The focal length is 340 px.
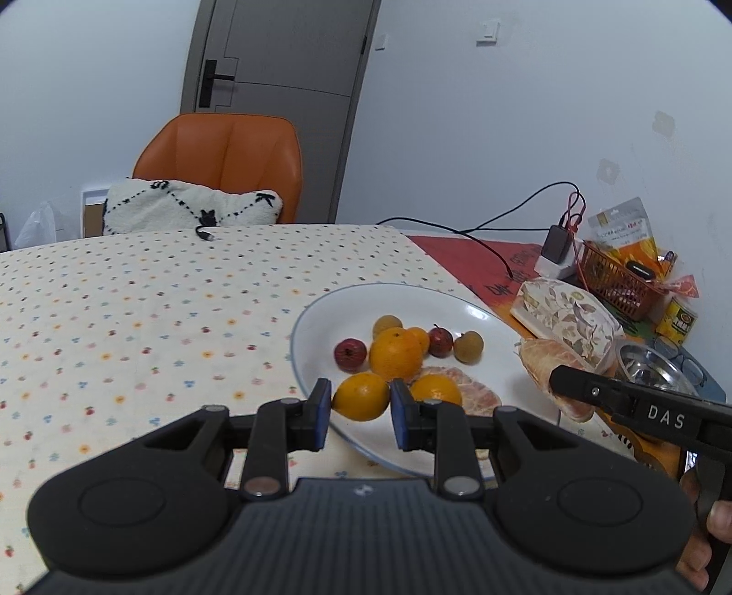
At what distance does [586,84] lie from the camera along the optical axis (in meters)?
0.583

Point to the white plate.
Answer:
(320, 321)

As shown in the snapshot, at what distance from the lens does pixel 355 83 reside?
1.476m

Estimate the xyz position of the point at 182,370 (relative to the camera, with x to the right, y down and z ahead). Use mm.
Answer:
(-132, 48, 222)

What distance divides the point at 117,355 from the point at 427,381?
0.233 meters

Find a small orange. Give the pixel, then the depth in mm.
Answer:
(362,396), 143 mm

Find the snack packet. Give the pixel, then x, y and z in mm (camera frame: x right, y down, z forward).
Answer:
[625, 229], at (555, -162, 549)

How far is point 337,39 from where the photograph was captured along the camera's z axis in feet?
4.239

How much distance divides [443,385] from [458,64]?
118.9 cm

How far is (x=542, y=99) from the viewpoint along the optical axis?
0.712 metres

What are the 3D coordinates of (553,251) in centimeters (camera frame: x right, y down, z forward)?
(35.1, -10.1, 55.2)

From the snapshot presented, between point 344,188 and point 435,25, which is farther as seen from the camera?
point 344,188

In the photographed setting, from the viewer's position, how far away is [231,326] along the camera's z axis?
0.278 metres

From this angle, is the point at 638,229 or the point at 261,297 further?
the point at 638,229

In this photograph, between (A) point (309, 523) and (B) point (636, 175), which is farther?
(B) point (636, 175)

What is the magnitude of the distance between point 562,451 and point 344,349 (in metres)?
0.189

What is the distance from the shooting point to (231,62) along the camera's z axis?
1.154 m

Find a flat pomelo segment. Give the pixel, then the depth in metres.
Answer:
(476, 396), 0.226 metres

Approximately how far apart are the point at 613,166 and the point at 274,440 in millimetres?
871

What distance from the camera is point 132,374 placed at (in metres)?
0.205

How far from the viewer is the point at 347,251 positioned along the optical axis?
0.454 metres
